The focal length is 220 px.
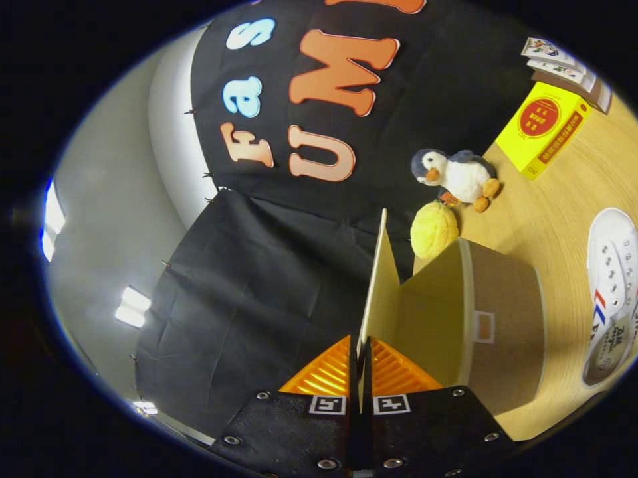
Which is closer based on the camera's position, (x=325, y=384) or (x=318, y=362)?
(x=325, y=384)

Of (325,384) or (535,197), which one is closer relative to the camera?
(325,384)

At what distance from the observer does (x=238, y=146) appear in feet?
3.284

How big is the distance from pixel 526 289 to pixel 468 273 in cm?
11.4

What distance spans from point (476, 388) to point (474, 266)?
6.27 inches

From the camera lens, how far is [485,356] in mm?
133

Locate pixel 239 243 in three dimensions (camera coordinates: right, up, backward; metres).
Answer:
(-0.452, -0.028, -1.180)

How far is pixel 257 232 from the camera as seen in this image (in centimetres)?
122.1

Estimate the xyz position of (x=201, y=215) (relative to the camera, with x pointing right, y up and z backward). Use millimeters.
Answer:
(-783, 181, -1289)

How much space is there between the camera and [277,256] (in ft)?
3.747

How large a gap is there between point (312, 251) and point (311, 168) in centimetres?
50.2

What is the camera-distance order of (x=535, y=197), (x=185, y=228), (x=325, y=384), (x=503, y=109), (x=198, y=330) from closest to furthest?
1. (x=325, y=384)
2. (x=535, y=197)
3. (x=503, y=109)
4. (x=198, y=330)
5. (x=185, y=228)

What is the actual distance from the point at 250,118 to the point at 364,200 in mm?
719

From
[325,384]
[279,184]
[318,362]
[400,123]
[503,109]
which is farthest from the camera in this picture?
[279,184]

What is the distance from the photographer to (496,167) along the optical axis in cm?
41.3

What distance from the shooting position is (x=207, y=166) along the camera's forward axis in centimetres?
126.6

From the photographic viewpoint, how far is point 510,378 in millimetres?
109

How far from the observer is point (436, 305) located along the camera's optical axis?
14.38 inches

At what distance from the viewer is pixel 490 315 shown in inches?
6.40

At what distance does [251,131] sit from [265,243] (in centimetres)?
67.5

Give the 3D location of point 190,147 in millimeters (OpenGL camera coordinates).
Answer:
(-1166, 908, -1496)

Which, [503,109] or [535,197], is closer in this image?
[535,197]

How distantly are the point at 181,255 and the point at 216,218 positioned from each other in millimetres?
350
